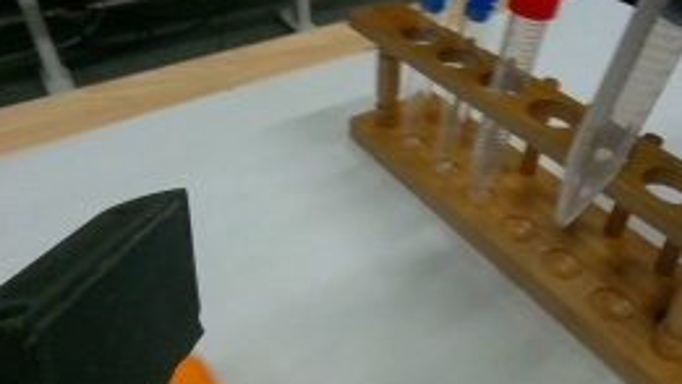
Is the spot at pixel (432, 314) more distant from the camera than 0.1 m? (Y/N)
Y

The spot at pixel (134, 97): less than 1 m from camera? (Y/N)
Y

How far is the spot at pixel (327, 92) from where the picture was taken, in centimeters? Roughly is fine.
Around 42 cm.

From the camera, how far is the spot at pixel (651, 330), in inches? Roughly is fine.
Around 9 in.

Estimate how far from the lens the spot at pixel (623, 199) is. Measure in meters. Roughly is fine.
That's 0.20 m.

